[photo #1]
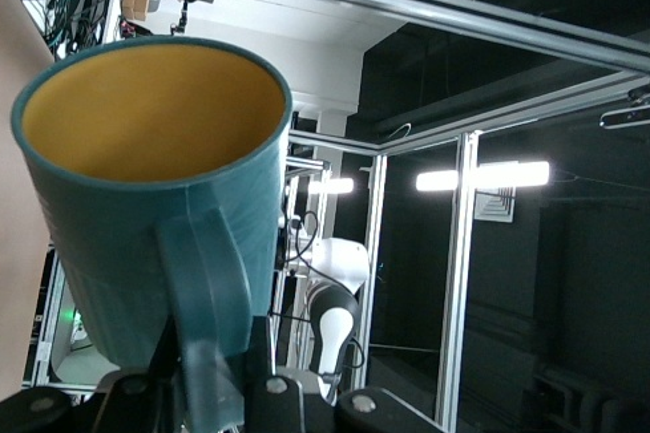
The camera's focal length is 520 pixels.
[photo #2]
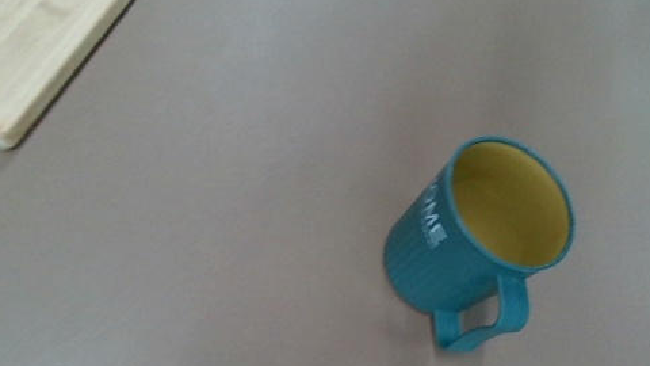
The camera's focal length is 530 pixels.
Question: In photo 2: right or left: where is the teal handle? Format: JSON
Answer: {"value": "right"}

